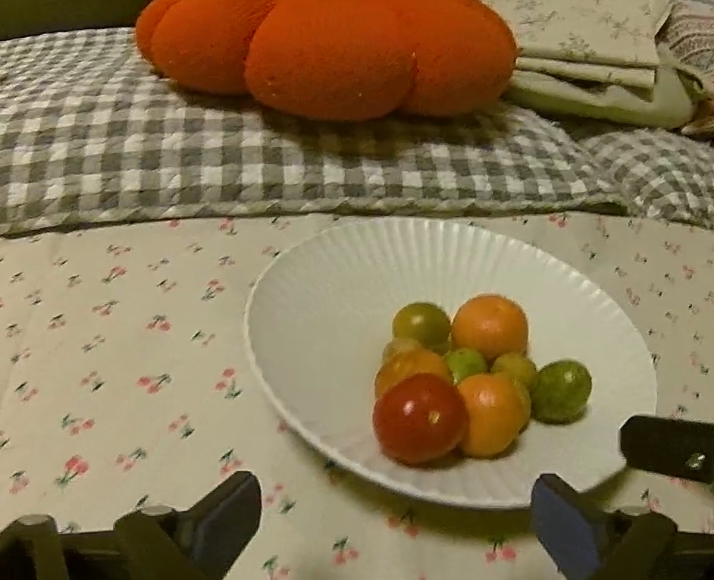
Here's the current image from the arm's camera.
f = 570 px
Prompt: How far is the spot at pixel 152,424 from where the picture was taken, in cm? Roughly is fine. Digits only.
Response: 26

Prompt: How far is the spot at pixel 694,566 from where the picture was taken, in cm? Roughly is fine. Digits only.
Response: 7

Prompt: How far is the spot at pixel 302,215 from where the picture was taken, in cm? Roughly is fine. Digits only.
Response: 41

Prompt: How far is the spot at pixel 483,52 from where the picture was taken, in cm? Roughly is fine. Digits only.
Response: 44

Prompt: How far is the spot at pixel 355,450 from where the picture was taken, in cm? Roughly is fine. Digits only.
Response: 21

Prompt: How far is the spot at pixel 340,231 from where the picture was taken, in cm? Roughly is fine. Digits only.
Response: 34

